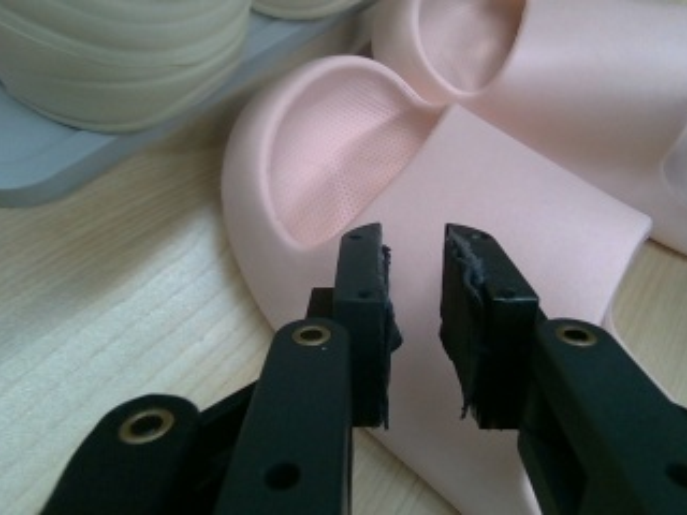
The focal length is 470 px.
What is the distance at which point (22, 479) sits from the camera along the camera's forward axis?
0.435 ft

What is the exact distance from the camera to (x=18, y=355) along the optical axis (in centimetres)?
14.3

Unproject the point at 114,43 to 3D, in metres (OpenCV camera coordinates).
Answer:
(-0.063, -0.059, 0.132)

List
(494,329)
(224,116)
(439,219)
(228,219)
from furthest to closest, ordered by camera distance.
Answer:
(224,116), (228,219), (439,219), (494,329)

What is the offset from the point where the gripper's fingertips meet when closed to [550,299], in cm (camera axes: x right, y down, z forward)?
(3.9, 0.9, 1.0)

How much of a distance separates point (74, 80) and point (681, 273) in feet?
0.98

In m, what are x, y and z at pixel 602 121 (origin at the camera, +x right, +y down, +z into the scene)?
(0.109, -0.058, 0.191)

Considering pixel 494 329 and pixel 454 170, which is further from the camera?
pixel 454 170

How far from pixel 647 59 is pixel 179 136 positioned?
7.47 inches

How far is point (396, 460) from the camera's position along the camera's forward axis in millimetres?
166

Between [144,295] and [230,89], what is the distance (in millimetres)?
96

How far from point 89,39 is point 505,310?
131 mm

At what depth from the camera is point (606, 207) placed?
0.14 m

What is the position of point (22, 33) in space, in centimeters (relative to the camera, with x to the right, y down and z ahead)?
(-8.7, -6.1, 13.1)

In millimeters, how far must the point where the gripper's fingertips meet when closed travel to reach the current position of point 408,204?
35

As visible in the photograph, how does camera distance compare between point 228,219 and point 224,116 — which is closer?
point 228,219

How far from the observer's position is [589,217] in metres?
0.13

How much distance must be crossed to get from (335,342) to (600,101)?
176mm

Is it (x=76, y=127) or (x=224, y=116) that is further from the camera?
(x=224, y=116)

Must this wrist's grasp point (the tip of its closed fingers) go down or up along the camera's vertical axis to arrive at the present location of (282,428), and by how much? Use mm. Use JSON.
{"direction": "down", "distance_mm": 18}

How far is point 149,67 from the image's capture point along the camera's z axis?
5.55 inches

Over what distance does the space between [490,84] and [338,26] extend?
92 millimetres

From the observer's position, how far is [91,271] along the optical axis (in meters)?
0.16

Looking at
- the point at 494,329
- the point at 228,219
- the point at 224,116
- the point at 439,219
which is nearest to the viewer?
the point at 494,329

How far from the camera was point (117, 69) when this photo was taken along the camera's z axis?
5.45 inches

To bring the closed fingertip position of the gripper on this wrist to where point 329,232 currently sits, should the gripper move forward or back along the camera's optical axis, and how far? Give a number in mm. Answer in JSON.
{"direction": "forward", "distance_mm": 57}

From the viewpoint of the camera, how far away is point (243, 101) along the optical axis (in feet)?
0.66
